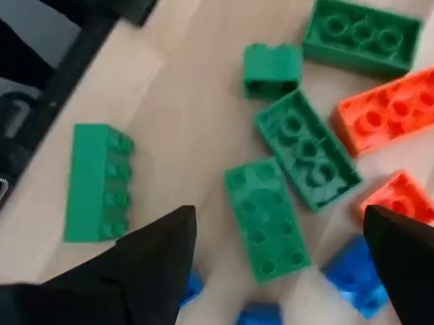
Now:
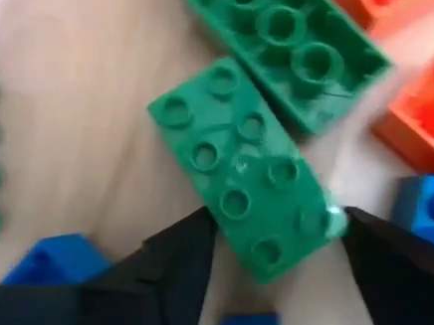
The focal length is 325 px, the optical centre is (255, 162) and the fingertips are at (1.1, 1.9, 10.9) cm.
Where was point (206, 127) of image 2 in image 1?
[252, 193]
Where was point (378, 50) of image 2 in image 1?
[357, 173]
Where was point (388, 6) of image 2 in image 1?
[368, 148]
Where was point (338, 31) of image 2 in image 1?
[338, 160]
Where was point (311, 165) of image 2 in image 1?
[300, 229]
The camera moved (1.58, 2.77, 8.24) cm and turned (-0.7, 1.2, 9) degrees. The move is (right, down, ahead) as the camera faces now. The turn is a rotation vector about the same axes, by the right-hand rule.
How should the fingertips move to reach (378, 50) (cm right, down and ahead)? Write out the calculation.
In image 1: (357, 173)
Lens distortion: small
Corrected for the turn = (357, 173) rotated by (0.7, -1.2, -9) degrees = (350, 154)
Parallax in y = 154 - 50 = 104 px
Pixels from centre = 154 - 162 = -8 px
Depth = (focal length × move down - pixels from centre × move ahead) / parallax = (325 × 2.77 - (-8) × 8.24) / 104 = (900.25 - (-65.92)) / 104 = 966.17 / 104 = 9.3 cm
Right of the camera = (x - centre x) × depth / focal length = (378 - 255) × 9.3 / 325 = 3.5 cm
Down from the camera = (y - centre y) × depth / focal length = (50 - 162) × 9.3 / 325 = -3.2 cm
From the fingertips = (right, down, depth) - fingertips = (3.5, -3.2, 9.3) - (1.1, 1.9, 10.9) = (2.4, -5.1, -1.6) cm
Between the fingers? no
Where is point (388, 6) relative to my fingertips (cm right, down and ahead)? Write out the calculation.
In image 1: (368, 148)
Lens distortion: small
Corrected for the turn = (368, 148) rotated by (0.7, -1.2, -9) degrees = (357, 127)
Parallax in y = 127 - 6 = 121 px
Pixels from centre = 127 - 162 = -35 px
Depth = (focal length × move down - pixels from centre × move ahead) / parallax = (325 × 2.77 - (-35) × 8.24) / 121 = (900.25 - (-288.4)) / 121 = 1188.65 / 121 = 9.8 cm
Right of the camera = (x - centre x) × depth / focal length = (388 - 255) × 9.8 / 325 = 4.0 cm
Down from the camera = (y - centre y) × depth / focal length = (6 - 162) × 9.8 / 325 = -4.7 cm
From the fingertips = (right, down, depth) - fingertips = (4.0, -4.7, 9.8) - (1.1, 1.9, 10.9) = (2.9, -6.6, -1.1) cm
Between the fingers? no
